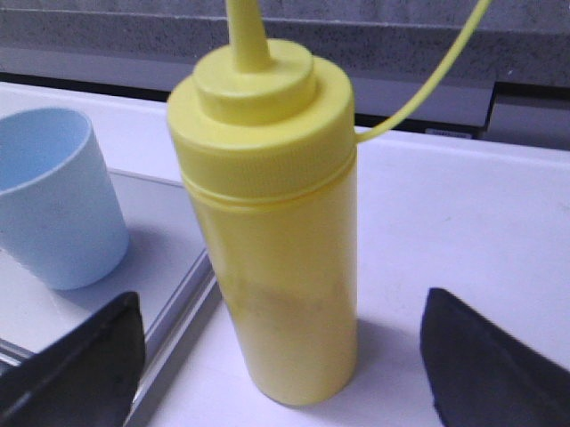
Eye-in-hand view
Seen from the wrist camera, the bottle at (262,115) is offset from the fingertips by one centimetre left.
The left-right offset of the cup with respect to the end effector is eleven centimetres left.
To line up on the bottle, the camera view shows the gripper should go up.
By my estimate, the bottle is thirteen centimetres from the camera.
